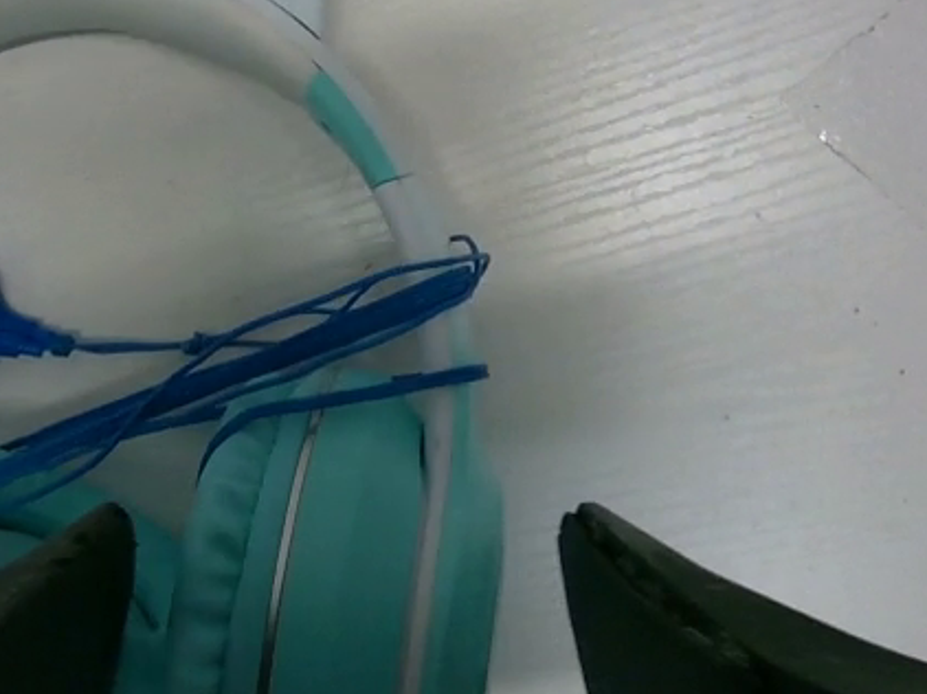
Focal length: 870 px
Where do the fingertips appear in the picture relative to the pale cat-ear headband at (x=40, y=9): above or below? Below
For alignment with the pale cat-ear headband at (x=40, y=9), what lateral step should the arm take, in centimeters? Left by 6.2 centimeters
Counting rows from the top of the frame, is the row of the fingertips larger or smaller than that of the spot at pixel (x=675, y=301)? Larger
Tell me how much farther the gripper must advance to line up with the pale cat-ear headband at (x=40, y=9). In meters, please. 0.092 meters
